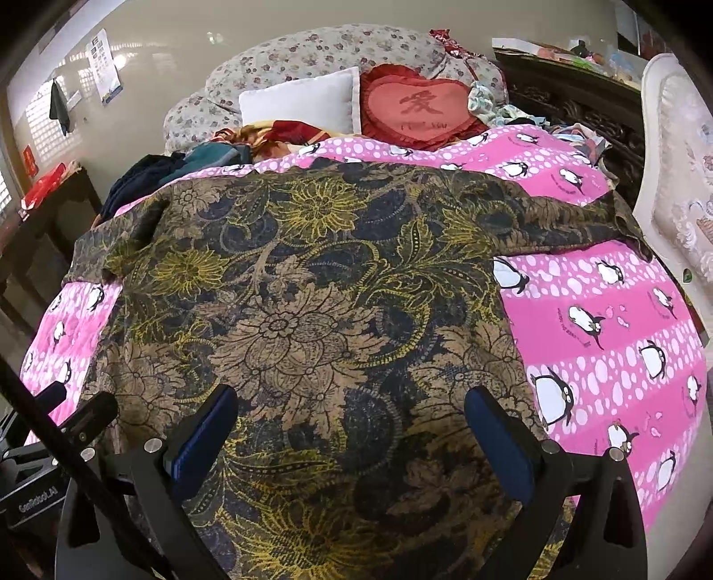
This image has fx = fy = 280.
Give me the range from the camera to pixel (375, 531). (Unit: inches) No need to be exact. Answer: ~5 in
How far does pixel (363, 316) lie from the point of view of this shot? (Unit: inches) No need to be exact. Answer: ~9 in
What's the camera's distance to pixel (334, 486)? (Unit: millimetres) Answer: ~141 mm
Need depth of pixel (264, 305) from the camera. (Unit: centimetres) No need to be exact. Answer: ~24 cm
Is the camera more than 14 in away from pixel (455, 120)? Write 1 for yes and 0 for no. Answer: 1
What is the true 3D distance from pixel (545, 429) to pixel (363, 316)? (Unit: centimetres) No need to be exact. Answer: ~17 cm
